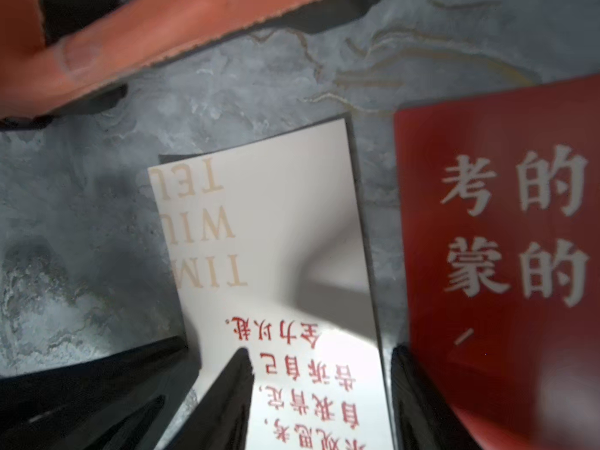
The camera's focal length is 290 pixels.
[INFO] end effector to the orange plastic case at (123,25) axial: 0.9 inches
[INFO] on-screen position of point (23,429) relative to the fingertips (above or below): Below
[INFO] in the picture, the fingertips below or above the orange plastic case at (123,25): Below
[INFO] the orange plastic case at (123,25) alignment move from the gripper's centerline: Left by 2.1 inches, then up by 3.6 inches
